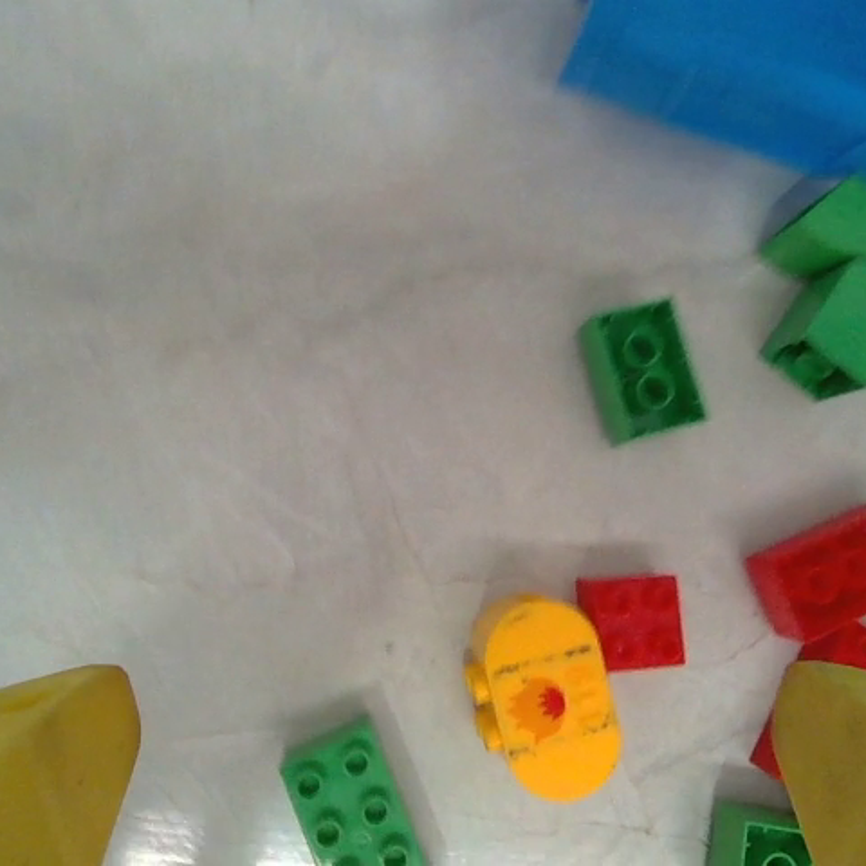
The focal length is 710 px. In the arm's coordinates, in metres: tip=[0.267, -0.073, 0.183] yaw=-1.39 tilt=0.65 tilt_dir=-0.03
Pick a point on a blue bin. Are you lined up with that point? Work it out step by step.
Blue bin: at (848, 62)
Going straight down, the gripper lands at: (377, 617)
Offset right in the picture: about 0.200 m
Offset up in the picture: about 0.232 m
Picture right, in the arm's axes = (cos(yaw), sin(yaw)) = (cos(-1.39), sin(-1.39)) = (0.180, -0.984)
Picture up, in the arm's axes = (-sin(yaw), cos(yaw)) = (0.984, 0.180)
Move = offset right * picture right + offset up * picture up = 0.200 * (0.180, -0.984) + 0.232 * (0.984, 0.180) = (0.264, -0.155) m
New position = tip + move = (0.267, -0.073) + (0.264, -0.155) = (0.531, -0.228) m
Distance to move = sqrt(0.264^2 + (-0.155)^2) = 0.306 m
Lined up (within 0.02 m)? 0.306 >= 0.02, so no
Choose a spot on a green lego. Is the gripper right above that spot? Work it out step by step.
Green lego: at (340, 783)
Going straight down, the gripper lands at: (377, 617)
Offset right in the picture: about -0.013 m
Offset up in the picture: about -0.053 m
Picture right, in the arm's axes = (cos(yaw), sin(yaw)) = (cos(-1.39), sin(-1.39)) = (0.180, -0.984)
Picture up, in the arm's axes = (-sin(yaw), cos(yaw)) = (0.984, 0.180)
Move = offset right * picture right + offset up * picture up = -0.013 * (0.180, -0.984) + (-0.053) * (0.984, 0.180) = (-0.054, 0.003) m
New position = tip + move = (0.267, -0.073) + (-0.054, 0.003) = (0.213, -0.070) m
Distance to move = sqrt((-0.054)^2 + 0.003^2) = 0.054 m
Lined up (within 0.02 m)? 0.054 >= 0.02, so no
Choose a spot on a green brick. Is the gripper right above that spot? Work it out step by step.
Green brick: at (841, 332)
Going straight down, the gripper lands at: (377, 617)
Offset right in the picture: about 0.166 m
Offset up in the picture: about 0.100 m
Picture right, in the arm's axes = (cos(yaw), sin(yaw)) = (cos(-1.39), sin(-1.39)) = (0.180, -0.984)
Picture up, in the arm's axes = (-sin(yaw), cos(yaw)) = (0.984, 0.180)
Move = offset right * picture right + offset up * picture up = 0.166 * (0.180, -0.984) + 0.100 * (0.984, 0.180) = (0.128, -0.145) m
New position = tip + move = (0.267, -0.073) + (0.128, -0.145) = (0.395, -0.218) m
Distance to move = sqrt(0.128^2 + (-0.145)^2) = 0.193 m
Lined up (within 0.02 m)? 0.193 >= 0.02, so no
